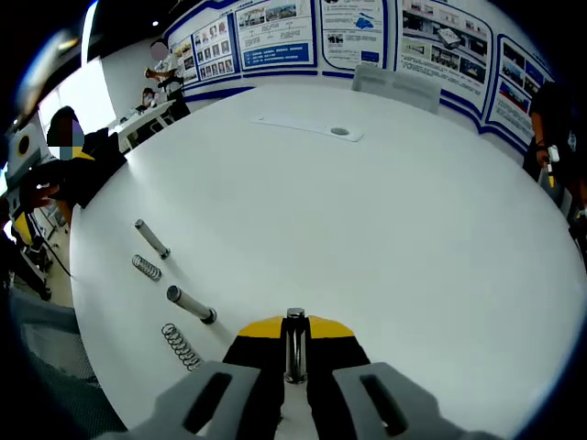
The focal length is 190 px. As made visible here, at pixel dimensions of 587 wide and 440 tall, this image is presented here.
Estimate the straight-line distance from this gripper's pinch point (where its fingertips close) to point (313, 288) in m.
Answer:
0.041

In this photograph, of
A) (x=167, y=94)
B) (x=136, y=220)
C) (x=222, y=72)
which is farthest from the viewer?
(x=222, y=72)

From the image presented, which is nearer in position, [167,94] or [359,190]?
[359,190]

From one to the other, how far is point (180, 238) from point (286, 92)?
2.628 feet

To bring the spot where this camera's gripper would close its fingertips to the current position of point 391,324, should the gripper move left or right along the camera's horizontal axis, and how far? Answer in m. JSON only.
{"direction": "right", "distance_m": 0.077}

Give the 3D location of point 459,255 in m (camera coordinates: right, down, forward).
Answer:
(0.196, 0.035, 0.170)

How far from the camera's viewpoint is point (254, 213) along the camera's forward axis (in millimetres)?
227

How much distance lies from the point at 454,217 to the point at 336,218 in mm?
180

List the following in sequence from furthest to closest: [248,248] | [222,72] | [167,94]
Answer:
[222,72], [167,94], [248,248]

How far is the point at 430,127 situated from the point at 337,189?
49.9cm

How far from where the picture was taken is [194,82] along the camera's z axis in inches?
103.39

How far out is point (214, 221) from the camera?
223 millimetres

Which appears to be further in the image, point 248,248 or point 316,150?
point 316,150

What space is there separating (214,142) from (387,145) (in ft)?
1.227

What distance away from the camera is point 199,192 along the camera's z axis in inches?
10.39

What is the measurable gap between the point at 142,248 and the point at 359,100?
2.611 feet

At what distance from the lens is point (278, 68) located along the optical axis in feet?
6.017

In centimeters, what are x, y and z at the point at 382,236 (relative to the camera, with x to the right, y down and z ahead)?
(9.3, 1.0, 19.6)

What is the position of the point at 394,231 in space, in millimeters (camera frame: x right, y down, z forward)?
(111, 5, 199)

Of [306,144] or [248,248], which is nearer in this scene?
[248,248]

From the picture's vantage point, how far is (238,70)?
208.1cm

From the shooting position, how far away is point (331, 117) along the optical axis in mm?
438

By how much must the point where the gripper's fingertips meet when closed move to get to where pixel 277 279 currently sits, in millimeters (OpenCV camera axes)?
(-22, -14, 47)

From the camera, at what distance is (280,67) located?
1810mm

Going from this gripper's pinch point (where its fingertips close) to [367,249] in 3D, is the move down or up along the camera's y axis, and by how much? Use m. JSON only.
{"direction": "up", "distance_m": 0.038}

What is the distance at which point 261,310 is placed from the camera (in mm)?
153

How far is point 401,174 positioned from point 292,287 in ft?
0.795
